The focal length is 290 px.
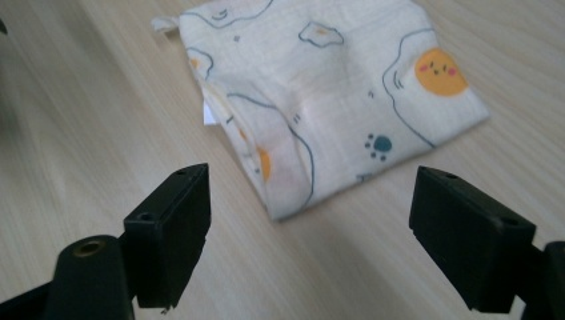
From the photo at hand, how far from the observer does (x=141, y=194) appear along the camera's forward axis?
7.19 inches

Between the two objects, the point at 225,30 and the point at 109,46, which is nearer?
the point at 225,30

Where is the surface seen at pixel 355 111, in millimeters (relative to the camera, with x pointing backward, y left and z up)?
(-172, -43, 29)

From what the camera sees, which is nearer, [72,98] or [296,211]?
[296,211]

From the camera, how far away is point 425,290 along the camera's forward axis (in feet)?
0.505

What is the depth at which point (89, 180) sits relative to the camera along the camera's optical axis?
188 millimetres

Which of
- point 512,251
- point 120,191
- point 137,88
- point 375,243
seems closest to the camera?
point 512,251

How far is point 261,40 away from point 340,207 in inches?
4.63

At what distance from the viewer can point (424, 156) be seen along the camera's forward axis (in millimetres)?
174

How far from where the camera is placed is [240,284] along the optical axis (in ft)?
0.533

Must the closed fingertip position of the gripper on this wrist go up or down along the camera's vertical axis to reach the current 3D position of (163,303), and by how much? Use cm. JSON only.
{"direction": "down", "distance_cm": 2.8}

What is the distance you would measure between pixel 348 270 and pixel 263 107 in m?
0.103

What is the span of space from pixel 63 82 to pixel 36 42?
0.154ft

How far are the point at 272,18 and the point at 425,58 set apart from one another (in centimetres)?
10.1

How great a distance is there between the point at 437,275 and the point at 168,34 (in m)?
0.238

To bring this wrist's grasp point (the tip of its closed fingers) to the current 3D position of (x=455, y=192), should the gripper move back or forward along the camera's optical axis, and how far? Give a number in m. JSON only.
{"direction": "back", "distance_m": 0.034}

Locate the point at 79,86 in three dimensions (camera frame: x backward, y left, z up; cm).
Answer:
(-20.9, 14.8, 5.4)

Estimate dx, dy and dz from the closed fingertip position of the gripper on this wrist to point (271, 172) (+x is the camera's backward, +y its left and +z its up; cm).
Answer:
(-4.8, 1.5, -0.1)

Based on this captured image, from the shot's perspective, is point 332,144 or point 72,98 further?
point 72,98

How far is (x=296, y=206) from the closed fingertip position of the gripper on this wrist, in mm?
52

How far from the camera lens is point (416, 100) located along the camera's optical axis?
17.3 cm

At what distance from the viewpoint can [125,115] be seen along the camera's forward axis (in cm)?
19.9

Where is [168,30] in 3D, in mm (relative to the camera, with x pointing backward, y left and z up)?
(-212, 83, 95)

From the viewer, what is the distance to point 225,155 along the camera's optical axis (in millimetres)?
185

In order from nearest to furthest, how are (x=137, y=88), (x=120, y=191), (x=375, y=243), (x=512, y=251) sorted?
(x=512, y=251)
(x=375, y=243)
(x=120, y=191)
(x=137, y=88)

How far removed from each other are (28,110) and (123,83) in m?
0.072

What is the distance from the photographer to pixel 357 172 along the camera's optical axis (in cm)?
16.3
